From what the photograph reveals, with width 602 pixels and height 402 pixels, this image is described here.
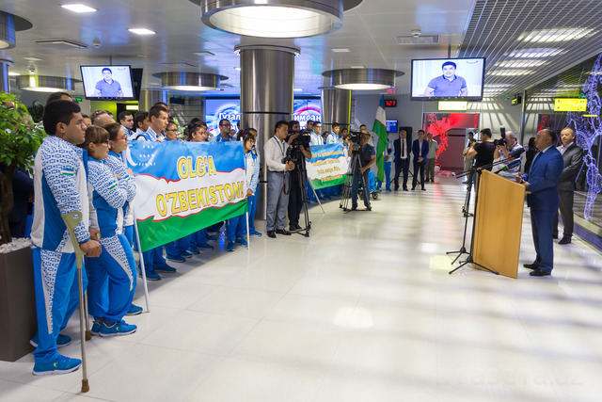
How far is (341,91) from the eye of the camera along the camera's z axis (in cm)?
1539

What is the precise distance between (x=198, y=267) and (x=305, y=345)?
229 cm

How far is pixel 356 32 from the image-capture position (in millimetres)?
7738

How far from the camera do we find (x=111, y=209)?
3.25 meters

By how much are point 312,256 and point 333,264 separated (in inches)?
16.1

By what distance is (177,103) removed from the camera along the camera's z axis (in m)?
23.6

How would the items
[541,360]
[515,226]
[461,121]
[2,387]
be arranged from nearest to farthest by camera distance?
[2,387], [541,360], [515,226], [461,121]

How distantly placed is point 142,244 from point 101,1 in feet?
13.1

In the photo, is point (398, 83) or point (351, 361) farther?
point (398, 83)

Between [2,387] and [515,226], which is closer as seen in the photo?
[2,387]

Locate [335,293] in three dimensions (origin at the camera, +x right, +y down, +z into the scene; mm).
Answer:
(340, 913, 4418)

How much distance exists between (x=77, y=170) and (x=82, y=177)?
61mm

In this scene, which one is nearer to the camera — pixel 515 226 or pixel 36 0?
pixel 515 226

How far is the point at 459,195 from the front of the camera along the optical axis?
41.9 feet

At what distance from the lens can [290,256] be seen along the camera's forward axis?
576 cm

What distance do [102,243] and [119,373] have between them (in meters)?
0.92

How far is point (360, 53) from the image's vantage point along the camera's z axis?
9758 millimetres

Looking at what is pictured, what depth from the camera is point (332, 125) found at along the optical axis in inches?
555

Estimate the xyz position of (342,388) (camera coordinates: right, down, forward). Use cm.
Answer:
(26, 114, 272)

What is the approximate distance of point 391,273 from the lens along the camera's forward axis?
5137mm

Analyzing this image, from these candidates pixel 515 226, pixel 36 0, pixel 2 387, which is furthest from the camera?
pixel 36 0

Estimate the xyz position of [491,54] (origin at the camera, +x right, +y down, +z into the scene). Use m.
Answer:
(4.15, -3.20, 9.73)

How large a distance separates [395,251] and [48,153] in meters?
4.58
